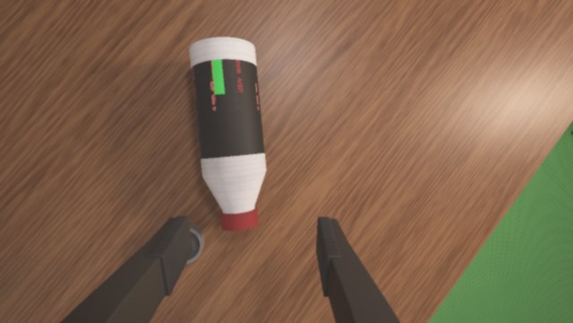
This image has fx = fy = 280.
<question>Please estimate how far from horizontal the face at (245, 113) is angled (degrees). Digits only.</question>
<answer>30</answer>
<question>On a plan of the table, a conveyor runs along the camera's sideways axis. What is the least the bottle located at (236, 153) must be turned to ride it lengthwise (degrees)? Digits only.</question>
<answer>85</answer>
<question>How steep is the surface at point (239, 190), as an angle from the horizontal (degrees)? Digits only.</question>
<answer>25</answer>
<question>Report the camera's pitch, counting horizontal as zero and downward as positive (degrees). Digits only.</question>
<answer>80</answer>
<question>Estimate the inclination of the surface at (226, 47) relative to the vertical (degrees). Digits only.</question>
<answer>83</answer>
